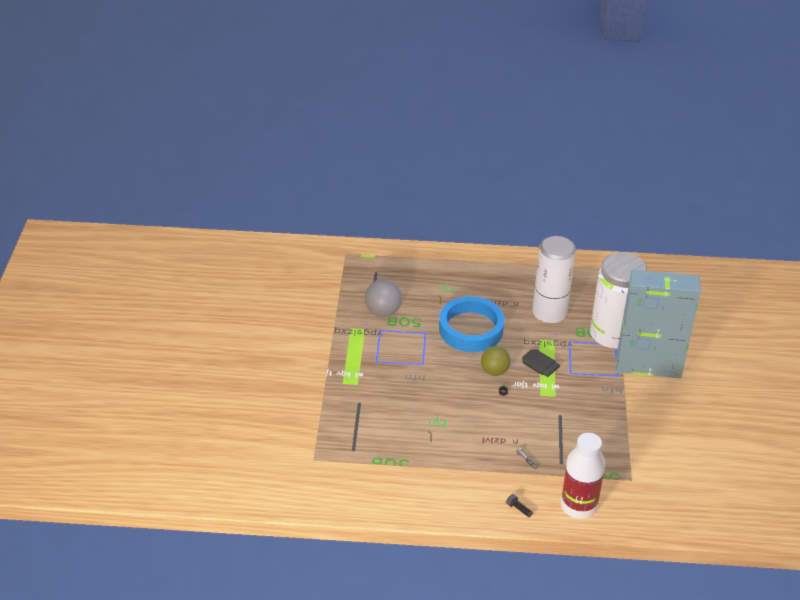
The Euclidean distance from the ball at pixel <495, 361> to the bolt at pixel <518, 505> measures 0.24 m.
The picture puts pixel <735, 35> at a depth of 4.31 m.
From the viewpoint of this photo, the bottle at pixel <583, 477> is 1.65 m away.
